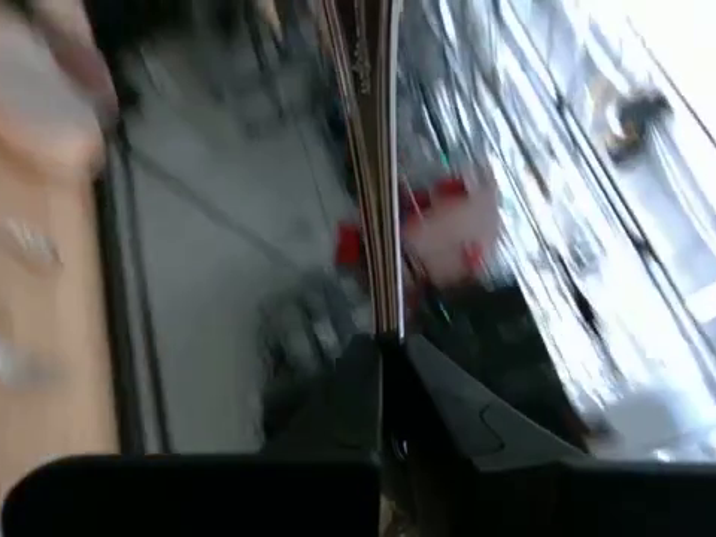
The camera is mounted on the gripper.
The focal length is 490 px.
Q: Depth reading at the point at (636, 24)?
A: 2.8 metres
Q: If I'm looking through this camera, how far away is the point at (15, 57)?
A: 0.5 metres
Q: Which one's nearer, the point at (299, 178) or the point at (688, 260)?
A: The point at (688, 260)
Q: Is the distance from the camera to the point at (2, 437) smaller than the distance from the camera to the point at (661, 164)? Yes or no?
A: Yes
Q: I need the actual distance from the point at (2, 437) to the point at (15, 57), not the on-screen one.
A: 0.4 metres
